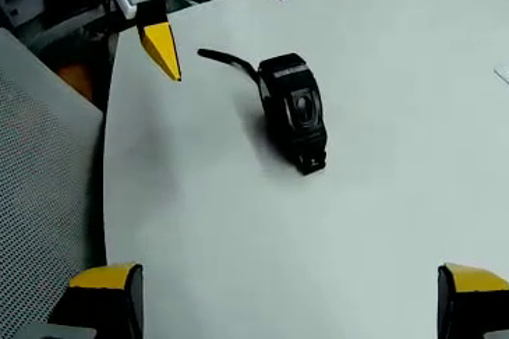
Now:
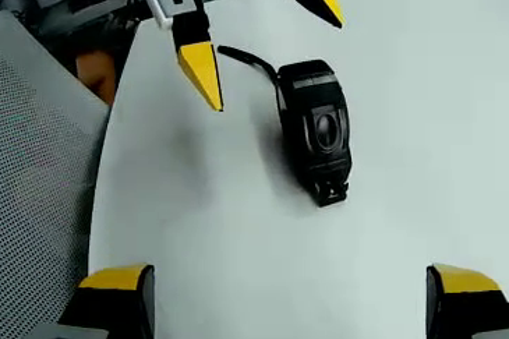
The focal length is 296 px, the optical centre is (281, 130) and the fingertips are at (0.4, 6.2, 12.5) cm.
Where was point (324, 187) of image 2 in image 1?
[307, 158]
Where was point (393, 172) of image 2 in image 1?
[364, 144]
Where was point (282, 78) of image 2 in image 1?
[263, 71]
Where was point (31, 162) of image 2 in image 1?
[34, 172]
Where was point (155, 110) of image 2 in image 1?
[147, 112]
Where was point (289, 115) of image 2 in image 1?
[271, 101]
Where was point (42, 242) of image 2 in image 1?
[49, 247]
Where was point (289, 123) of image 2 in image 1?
[272, 108]
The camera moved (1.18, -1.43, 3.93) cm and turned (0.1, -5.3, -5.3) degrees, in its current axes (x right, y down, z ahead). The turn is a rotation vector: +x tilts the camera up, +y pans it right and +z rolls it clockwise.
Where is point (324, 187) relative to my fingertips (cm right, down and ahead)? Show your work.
Same point in image 1: (307, 158)
Lens distortion: small
Without the rotation = (307, 158) rotated by (-0.1, 5.3, 5.3) degrees = (332, 162)
Shift in y = 162 - 187 = -25 px
Pixels from centre = 162 - 130 = 32 px
Depth = (focal length · move down - pixels from centre · move ahead) / shift = (296 · (-1.43) - 32 · 3.93) / (-25) = (-423.28 - 125.76) / (-25) = -549.04 / (-25) = 22.0 cm
Right of the camera = (x - centre x) · depth / focal length = (324 - 281) · 22.0 / 296 = 3.2 cm
Down from the camera = (y - centre y) · depth / focal length = (187 - 130) · 22.0 / 296 = 4.2 cm
From the fingertips = (right, down, depth) - fingertips = (3.2, 4.2, 22.0) - (0.4, 6.2, 12.5) = (2.8, -2.0, 9.5) cm
If I closed now, would that point be between the fingertips? no
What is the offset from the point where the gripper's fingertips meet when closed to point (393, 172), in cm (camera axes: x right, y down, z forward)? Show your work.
Same point in image 1: (364, 144)
Lens distortion: too large to triangulate
Depth ≈ 24.6 cm
Right of the camera ≈ 9.9 cm
Down from the camera ≈ 3.7 cm
From the fingertips = (right, down, depth) - fingertips = (9.9, 3.7, 24.6) - (0.4, 6.2, 12.5) = (9.5, -2.5, 12.1) cm
If I closed now, would that point be between the fingertips? no
